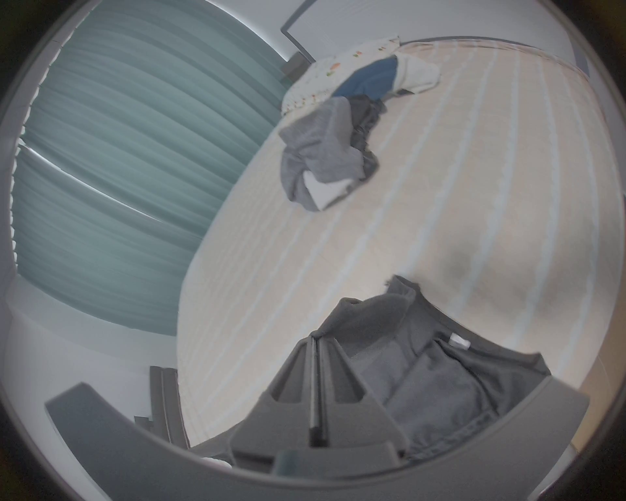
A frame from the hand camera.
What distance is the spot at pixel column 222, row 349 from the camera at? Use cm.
About 43.8 centimeters.
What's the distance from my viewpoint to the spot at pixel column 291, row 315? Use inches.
The camera is 12.0 inches from the spot at pixel column 291, row 315.
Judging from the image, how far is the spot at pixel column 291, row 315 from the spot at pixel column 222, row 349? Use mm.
Approximately 329 millimeters.
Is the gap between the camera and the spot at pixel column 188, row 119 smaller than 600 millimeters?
no
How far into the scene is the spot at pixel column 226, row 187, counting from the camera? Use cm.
The depth is 130.7 centimeters.
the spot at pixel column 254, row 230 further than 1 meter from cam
no
